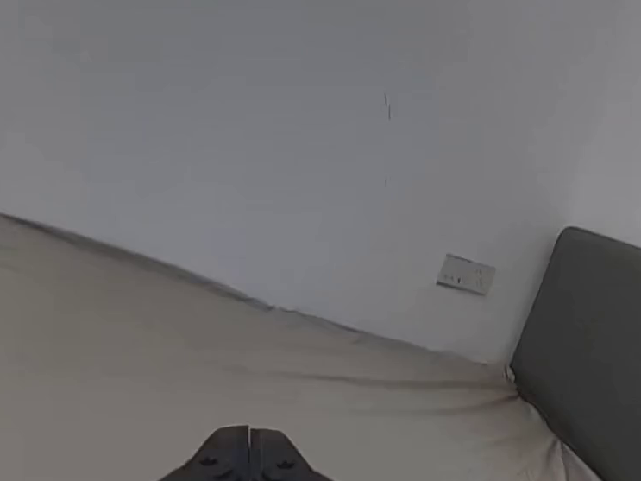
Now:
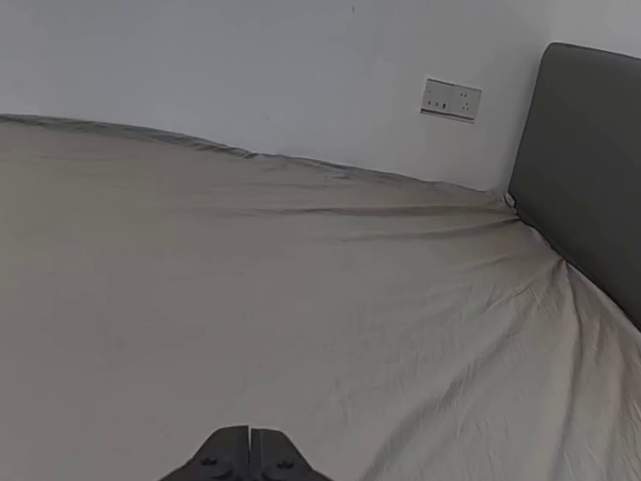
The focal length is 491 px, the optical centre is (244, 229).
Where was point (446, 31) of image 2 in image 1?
[470, 210]
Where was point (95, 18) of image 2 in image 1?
[139, 148]
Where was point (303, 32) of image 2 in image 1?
[336, 196]
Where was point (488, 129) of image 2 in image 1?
[498, 306]
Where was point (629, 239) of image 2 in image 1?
[624, 425]
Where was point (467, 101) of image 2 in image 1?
[481, 277]
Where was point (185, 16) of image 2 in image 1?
[226, 163]
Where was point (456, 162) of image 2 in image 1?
[463, 335]
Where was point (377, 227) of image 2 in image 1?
[386, 400]
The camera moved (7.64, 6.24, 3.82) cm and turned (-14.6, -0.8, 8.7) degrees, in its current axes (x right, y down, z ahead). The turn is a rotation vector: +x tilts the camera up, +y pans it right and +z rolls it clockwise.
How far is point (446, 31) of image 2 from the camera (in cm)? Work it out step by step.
In image 1: (470, 210)
Lens distortion: too large to triangulate
Depth: about 125.5 cm
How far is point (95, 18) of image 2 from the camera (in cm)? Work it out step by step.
In image 1: (139, 148)
Lens distortion: too large to triangulate
Depth: about 127.3 cm
